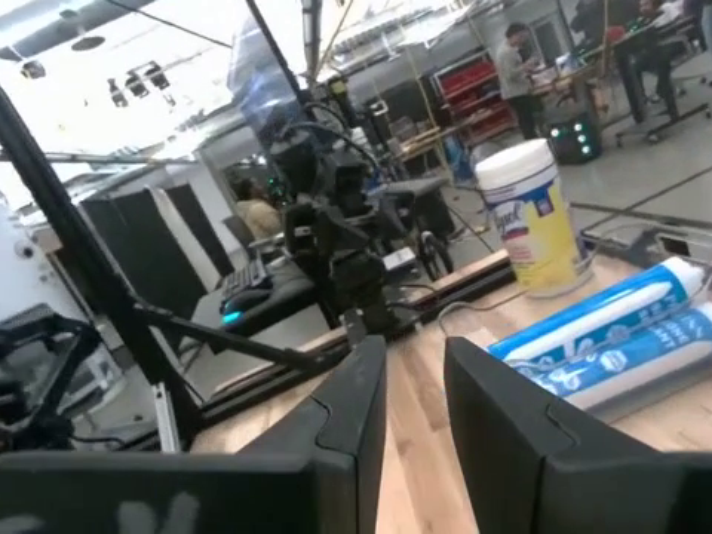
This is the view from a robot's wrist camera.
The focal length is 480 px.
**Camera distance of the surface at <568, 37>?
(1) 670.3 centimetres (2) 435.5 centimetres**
2

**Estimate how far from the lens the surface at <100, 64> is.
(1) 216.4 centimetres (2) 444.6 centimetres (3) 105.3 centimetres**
2

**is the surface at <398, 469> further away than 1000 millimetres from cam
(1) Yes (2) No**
2

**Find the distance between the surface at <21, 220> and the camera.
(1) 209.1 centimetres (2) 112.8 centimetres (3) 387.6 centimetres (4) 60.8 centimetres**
3

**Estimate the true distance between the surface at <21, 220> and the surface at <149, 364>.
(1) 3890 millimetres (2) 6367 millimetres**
1

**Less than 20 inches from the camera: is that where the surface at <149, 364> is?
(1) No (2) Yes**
1

